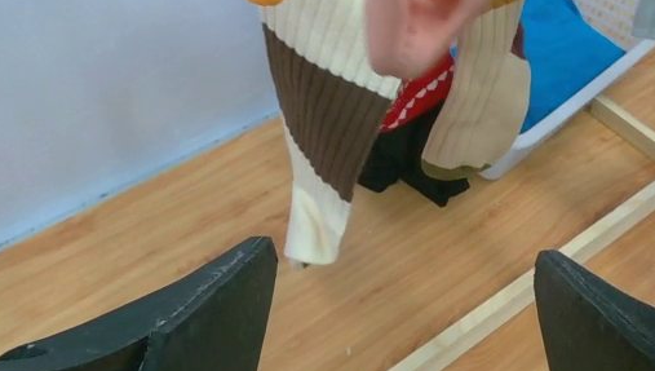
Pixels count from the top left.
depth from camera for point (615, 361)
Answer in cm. 8.6 cm
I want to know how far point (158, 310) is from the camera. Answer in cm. 10.0 cm
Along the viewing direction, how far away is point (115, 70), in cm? 55.6 cm
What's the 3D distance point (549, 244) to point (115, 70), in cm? 45.0 cm
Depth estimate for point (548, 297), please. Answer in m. 0.129 m
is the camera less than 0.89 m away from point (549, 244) Yes
